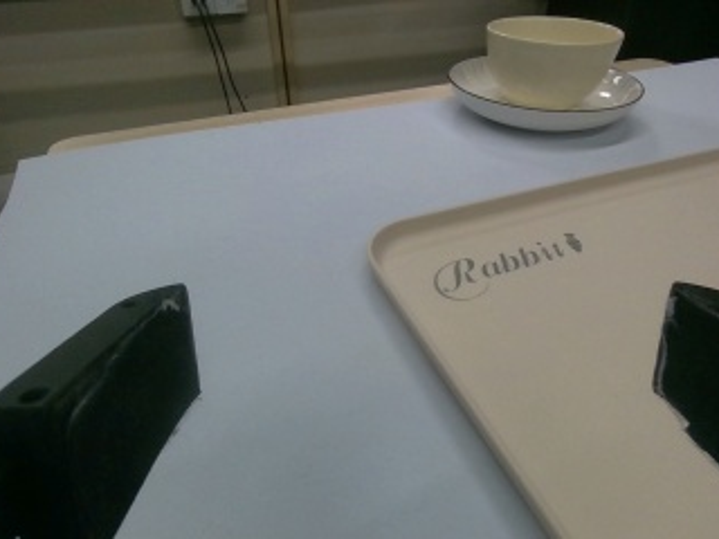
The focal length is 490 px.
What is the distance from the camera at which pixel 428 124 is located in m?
0.456

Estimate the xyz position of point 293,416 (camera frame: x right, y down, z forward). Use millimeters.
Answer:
(-28, 62, 206)

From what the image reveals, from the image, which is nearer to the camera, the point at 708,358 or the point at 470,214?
the point at 708,358

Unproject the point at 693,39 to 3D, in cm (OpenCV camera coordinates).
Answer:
(72.8, -50.3, 103.1)

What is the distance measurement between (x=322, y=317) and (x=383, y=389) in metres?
0.056

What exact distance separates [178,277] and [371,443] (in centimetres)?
15.6

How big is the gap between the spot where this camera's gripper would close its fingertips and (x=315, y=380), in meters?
0.120

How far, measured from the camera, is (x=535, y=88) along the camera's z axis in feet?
1.400

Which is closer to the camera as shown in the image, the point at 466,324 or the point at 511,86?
the point at 466,324

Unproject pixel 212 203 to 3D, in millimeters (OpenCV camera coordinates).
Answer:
(-105, -47, 352)

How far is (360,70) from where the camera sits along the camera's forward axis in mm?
1616

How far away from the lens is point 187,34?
135.2cm

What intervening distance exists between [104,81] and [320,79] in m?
0.626

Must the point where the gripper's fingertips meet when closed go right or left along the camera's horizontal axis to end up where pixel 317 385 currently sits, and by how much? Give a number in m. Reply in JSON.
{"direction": "left", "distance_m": 0.032}

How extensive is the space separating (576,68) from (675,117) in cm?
13.4

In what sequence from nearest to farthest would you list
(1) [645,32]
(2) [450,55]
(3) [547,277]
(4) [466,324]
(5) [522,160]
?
(4) [466,324] → (3) [547,277] → (5) [522,160] → (1) [645,32] → (2) [450,55]

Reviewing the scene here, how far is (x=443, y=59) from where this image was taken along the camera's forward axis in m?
1.687

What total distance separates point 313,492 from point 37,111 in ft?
4.938

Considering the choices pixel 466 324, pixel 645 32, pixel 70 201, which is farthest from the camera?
pixel 645 32

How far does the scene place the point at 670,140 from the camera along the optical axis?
418mm

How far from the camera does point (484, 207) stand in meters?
0.310

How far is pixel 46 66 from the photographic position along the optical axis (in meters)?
1.273

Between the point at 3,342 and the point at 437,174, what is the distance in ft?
0.961

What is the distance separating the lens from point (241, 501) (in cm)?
17.7

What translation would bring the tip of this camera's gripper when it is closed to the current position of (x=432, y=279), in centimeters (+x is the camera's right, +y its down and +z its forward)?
(2.7, -0.2, 15.5)

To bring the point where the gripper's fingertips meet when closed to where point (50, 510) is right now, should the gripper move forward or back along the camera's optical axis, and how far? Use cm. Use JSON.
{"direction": "back", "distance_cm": 5.3}
